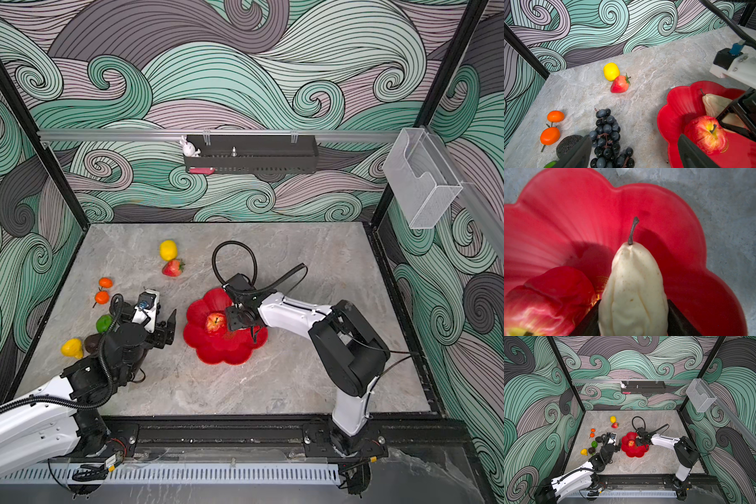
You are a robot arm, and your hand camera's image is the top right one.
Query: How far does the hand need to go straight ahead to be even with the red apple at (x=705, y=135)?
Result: 0.064 m or so.
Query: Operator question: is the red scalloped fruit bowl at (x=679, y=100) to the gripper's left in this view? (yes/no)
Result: no
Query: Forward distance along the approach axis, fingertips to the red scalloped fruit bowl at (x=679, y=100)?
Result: Roughly 0.165 m.
